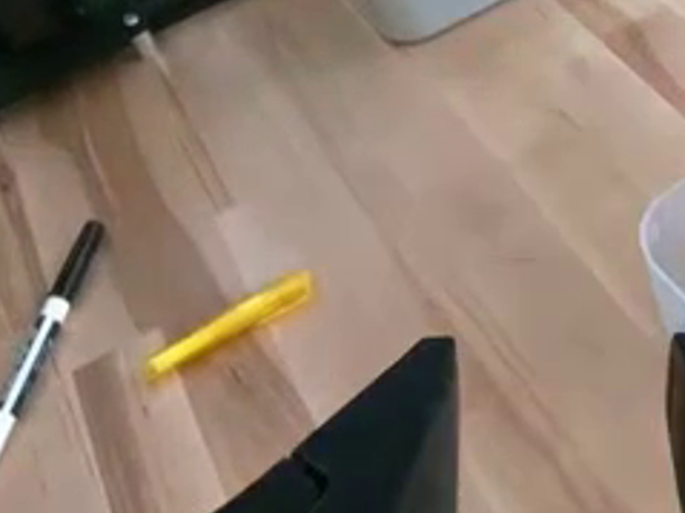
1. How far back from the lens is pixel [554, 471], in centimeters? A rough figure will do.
35
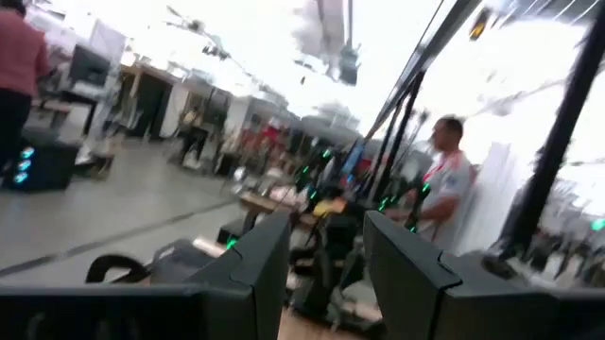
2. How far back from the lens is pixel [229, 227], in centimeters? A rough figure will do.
223
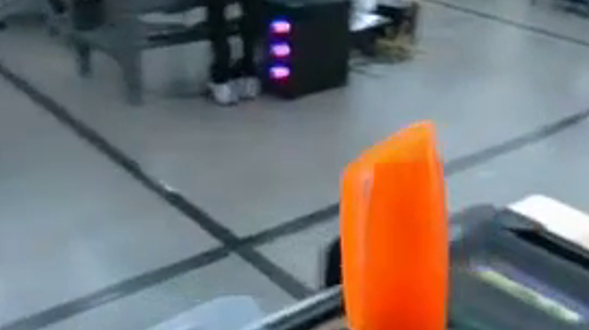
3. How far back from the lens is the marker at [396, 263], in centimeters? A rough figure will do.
9
